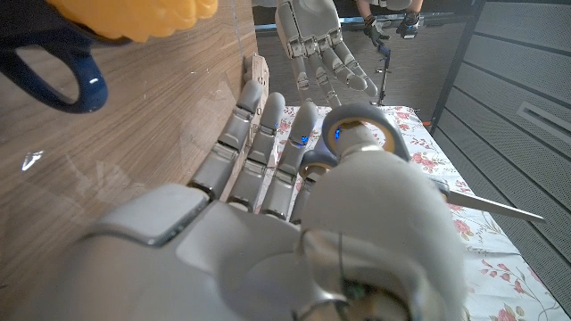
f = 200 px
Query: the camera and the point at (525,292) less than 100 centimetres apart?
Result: Yes.
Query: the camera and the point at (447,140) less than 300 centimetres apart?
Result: Yes.
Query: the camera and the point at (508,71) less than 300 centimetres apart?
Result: Yes.
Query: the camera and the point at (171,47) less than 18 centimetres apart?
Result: No.
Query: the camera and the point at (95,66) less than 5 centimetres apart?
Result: No.
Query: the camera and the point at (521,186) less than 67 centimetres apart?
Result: No.
